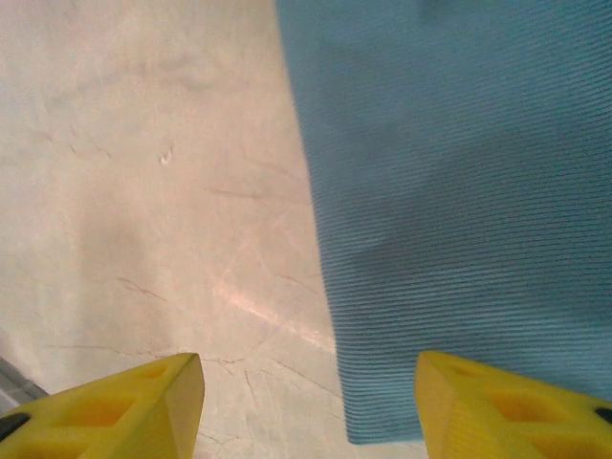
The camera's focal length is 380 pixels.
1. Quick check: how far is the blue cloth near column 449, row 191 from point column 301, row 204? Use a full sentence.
The distance of the blue cloth near column 449, row 191 from point column 301, row 204 is about 2.4 inches.
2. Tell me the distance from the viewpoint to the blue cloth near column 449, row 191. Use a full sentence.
The distance between the lens and the blue cloth near column 449, row 191 is 4.8 inches.
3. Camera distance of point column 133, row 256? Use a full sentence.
Relative to the camera, point column 133, row 256 sits at a depth of 7.8 inches.
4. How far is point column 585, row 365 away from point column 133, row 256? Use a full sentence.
The straight-line distance between point column 585, row 365 and point column 133, row 256 is 7.7 inches.
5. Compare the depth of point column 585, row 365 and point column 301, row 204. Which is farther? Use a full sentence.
Between point column 301, row 204 and point column 585, row 365, the one that lies farther from the camera is point column 301, row 204.
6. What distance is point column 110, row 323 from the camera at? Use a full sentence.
In this image, the depth of point column 110, row 323 is roughly 8.1 inches.
